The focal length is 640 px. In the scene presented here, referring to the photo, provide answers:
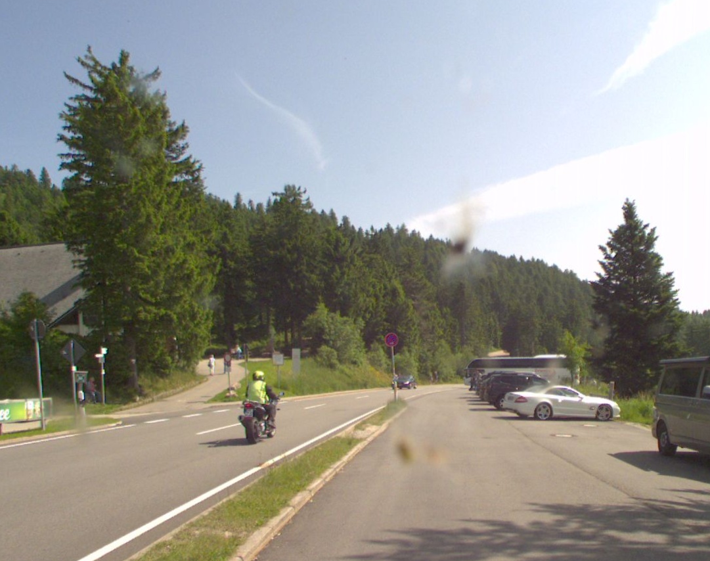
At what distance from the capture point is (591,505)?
6.82m

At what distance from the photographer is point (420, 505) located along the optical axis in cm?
730

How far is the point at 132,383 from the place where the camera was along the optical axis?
126 ft

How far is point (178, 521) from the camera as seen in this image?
21.5 feet

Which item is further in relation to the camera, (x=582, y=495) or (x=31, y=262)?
(x=31, y=262)

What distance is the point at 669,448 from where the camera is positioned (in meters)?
12.1

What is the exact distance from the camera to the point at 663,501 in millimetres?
7031

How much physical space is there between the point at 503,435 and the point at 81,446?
33.0 ft

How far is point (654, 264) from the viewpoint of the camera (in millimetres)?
35151

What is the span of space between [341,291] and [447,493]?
70.3 m

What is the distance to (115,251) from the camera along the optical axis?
37.8 metres

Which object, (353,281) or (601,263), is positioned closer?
(601,263)

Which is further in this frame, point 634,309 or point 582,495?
point 634,309

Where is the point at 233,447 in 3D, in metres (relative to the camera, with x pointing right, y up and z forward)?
(-2.55, -3.57, 13.74)

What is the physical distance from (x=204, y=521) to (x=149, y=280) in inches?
1298

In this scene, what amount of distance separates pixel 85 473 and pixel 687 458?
1086 cm

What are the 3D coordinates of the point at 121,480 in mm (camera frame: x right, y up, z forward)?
(-3375, -2914, 9439)

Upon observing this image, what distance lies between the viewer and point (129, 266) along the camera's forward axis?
36758 millimetres

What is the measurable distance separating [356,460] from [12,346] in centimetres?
3308

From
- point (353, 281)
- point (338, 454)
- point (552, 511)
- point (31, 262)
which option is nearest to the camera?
point (552, 511)

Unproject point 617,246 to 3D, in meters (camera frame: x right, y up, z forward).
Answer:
(15.33, 1.96, 36.00)

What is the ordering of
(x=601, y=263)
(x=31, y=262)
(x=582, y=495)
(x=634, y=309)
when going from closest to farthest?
(x=582, y=495), (x=634, y=309), (x=601, y=263), (x=31, y=262)

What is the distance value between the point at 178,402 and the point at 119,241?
964 centimetres
